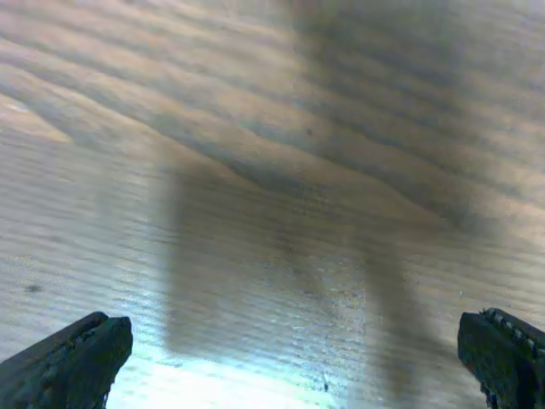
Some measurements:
> From the camera, how far is the spot at pixel (362, 358)?
1: 30.3 centimetres
2: 7.0 centimetres
3: 14.5 centimetres
3
> Measure how far the spot at pixel (278, 387) and the spot at pixel (326, 83) are from each other.
1: 22.9 centimetres
2: 41.7 centimetres
3: 12.6 centimetres
4: 75.8 centimetres
3
> depth from camera for the spot at pixel (319, 53)
1: 15.7 centimetres
2: 28.3 centimetres
1
> How far away from the viewer does the spot at pixel (461, 92) sit?
1: 15.5 centimetres
2: 10.6 centimetres
3: 7.2 centimetres
1
> Distance of the spot at pixel (326, 83) from the lens?
1: 15.6 centimetres
2: 28.0 centimetres
1
> Not the pixel distance, the real one: how far is the spot at pixel (461, 92) from the spot at pixel (319, 53)?
1: 6.4 centimetres
2: 3.6 centimetres
3: 11.3 centimetres
1
> Estimate how far from the lens the spot at pixel (351, 135) is.
1: 29.3 centimetres
2: 15.4 centimetres
2
> Find the distance between the spot at pixel (278, 387) and the camera.
1: 30.4 centimetres
2: 14.5 centimetres
2
